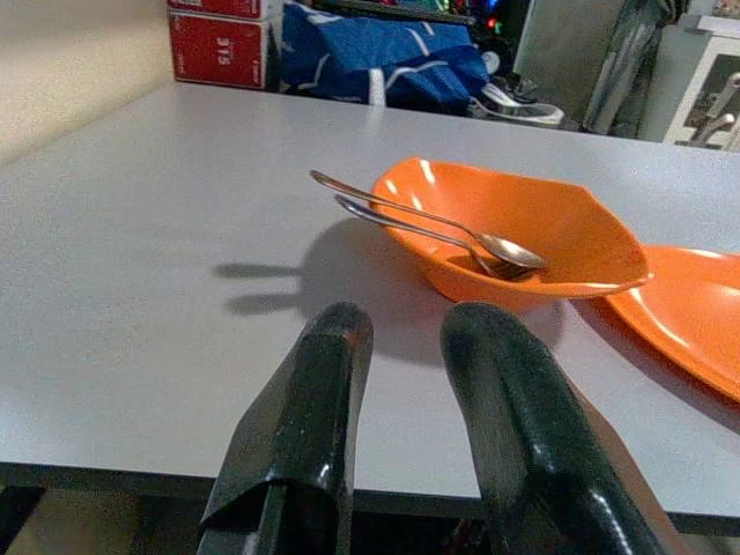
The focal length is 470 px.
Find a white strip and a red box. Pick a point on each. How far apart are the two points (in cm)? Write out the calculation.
White strip: at (399, 72), depth ≈ 77.4 cm
Red box: at (220, 51), depth ≈ 78.7 cm
Offset in the image plane ≈ 30.3 cm
Depth offset = 78.7 - 77.4 = 1.3 cm
Total distance = sqrt(offset in the image plane^2 + depth offset^2) = sqrt(30.3^2 + 1.3^2) = 30.3 cm
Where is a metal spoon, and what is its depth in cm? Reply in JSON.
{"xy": [504, 249], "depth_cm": 33.9}
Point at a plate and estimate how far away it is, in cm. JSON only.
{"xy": [685, 311], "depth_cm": 34.6}
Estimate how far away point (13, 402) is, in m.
0.217
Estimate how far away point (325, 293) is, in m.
0.319
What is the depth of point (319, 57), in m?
0.780
